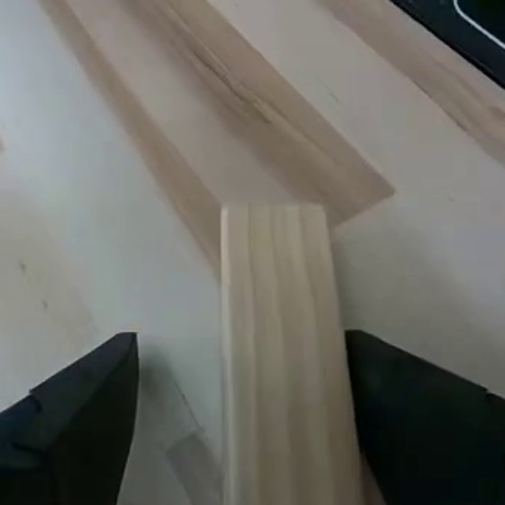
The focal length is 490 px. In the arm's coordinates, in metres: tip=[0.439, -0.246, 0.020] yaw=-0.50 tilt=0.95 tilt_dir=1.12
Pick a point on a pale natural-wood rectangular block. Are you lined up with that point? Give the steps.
Pale natural-wood rectangular block: pixel (284, 371)
Where the gripper would land if it went straight down: (238, 358)
Error right in the image ≈ 0.008 m
Error up in the image ≈ -0.009 m
Image right, in the arm's axes = (cos(yaw), sin(yaw)) = (cos(-0.50), sin(-0.50)) = (0.878, -0.479)
Image up, in the arm's axes = (-sin(yaw), cos(yaw)) = (0.479, 0.878)
Move = error right * image right + error up * image up = 0.008 * (0.878, -0.479) + (-0.009) * (0.479, 0.878) = (0.003, -0.012) m
Goal = tip + move = (0.439, -0.246) + (0.003, -0.012) = (0.442, -0.258) m
Length of the move = sqrt(0.003^2 + (-0.012)^2) = 0.012 m
Lined up (within 0.02 m)? 0.012 < 0.02, so yes
